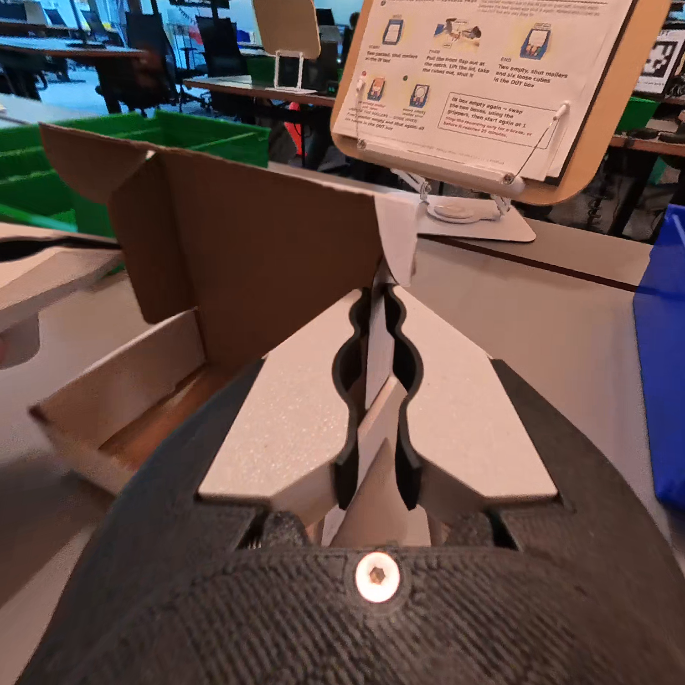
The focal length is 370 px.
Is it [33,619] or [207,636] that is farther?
[33,619]

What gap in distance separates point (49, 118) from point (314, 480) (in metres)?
1.164

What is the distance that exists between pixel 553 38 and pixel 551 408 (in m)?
0.458

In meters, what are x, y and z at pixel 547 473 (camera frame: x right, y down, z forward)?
(0.038, 0.024, 0.065)

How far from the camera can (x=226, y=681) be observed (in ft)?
0.147

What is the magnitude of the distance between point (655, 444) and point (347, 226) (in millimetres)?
250

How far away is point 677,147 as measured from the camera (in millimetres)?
1125

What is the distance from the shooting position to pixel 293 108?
6.589 ft

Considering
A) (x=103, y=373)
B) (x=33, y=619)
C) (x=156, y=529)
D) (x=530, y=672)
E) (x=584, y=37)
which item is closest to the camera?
(x=530, y=672)

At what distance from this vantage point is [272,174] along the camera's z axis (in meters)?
0.159

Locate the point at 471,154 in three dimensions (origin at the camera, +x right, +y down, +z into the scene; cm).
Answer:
(15.0, -21.7, 39.3)

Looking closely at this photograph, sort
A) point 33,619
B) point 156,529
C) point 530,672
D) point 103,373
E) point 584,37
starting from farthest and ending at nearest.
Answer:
point 584,37 > point 103,373 > point 33,619 > point 156,529 > point 530,672

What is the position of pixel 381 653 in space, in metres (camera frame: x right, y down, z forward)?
(0.005, 0.036, 0.045)

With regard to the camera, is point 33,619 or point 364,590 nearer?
point 364,590

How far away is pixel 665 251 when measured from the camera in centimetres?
29.9

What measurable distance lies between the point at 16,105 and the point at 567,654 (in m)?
1.387

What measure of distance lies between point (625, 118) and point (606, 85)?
1.422m

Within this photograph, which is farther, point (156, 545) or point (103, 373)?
point (103, 373)

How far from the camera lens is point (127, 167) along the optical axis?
18.2cm

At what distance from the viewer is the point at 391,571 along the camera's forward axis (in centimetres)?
5.3

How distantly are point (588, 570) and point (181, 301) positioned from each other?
0.777 ft

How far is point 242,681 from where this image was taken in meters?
0.045

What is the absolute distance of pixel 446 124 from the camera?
0.404 meters
